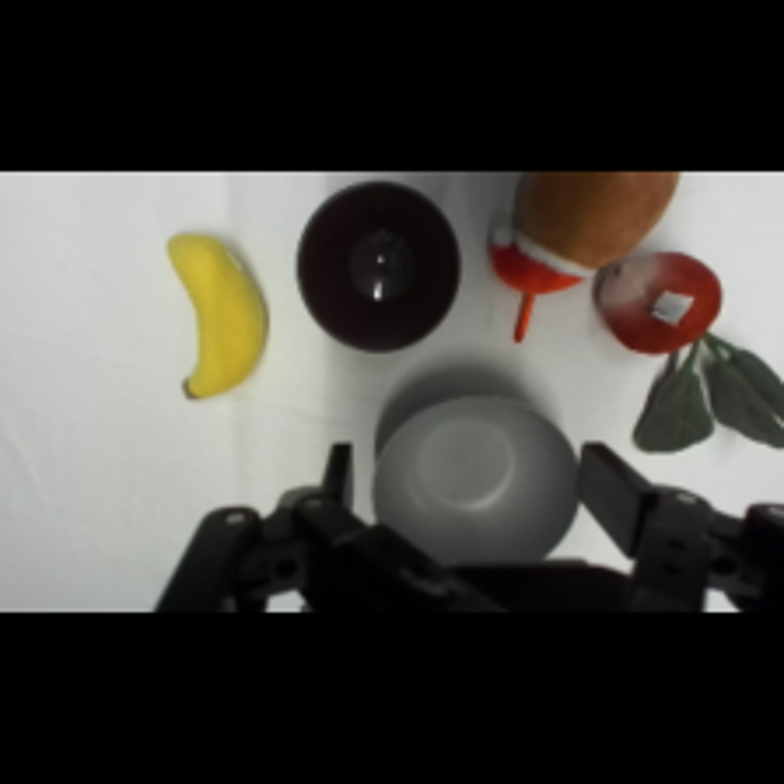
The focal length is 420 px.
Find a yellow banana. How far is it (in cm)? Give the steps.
Pixel: (222, 316)
Opposite edges: (211, 235), (232, 387)
Span in the image = sqrt((232 - 211)^2 + (387 - 235)^2) = 153 px
Real span ≈ 12.5 cm
Distance from the camera = focal length * real span / span in the image = 420 * 12.5 / 153 = 34.3 cm
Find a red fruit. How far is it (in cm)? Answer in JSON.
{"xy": [656, 299], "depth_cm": 30.4}
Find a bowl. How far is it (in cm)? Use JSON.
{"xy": [474, 477], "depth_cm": 42.0}
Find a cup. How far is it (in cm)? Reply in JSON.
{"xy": [379, 267], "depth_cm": 32.0}
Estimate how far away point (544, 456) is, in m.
0.382
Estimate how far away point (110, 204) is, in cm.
35.5
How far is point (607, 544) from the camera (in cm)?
44.8
